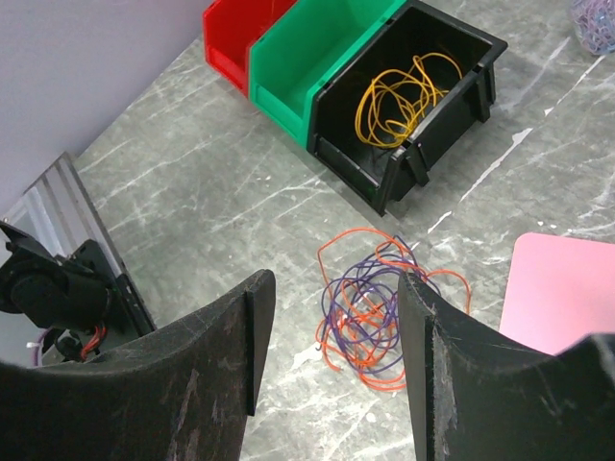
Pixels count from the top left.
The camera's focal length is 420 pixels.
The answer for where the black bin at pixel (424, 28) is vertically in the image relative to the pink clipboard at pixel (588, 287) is up.
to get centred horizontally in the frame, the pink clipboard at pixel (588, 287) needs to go left.
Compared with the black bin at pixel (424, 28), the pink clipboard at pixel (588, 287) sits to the right in the photo.
